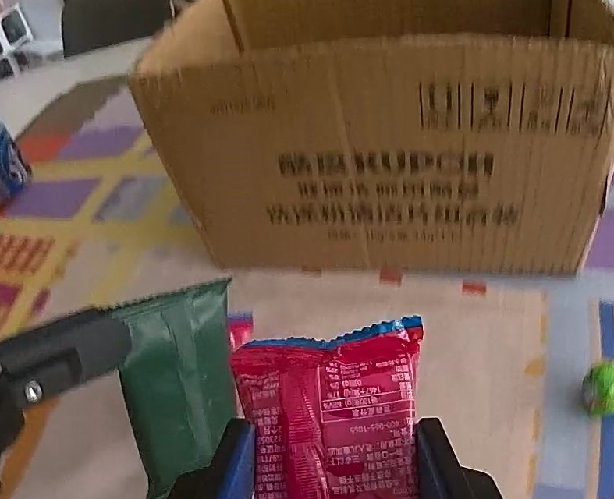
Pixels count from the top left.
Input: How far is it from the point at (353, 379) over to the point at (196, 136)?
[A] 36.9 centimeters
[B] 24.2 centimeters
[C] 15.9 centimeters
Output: C
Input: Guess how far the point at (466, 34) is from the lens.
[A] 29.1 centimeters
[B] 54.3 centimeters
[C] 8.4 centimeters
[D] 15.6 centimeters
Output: A
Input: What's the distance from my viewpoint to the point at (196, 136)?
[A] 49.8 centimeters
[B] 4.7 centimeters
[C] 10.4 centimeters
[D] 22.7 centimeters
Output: D
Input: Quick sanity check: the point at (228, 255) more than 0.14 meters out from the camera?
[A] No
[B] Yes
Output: B
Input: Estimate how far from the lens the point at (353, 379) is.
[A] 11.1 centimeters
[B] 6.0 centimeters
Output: A
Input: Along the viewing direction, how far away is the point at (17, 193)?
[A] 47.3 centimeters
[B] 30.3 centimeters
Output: A
